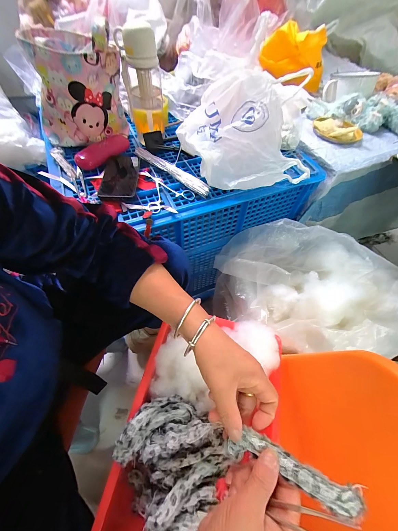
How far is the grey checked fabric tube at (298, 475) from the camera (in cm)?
22.6
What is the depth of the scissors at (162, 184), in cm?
52.5
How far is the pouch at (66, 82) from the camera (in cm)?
52.2
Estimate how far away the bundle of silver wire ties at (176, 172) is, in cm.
54.7
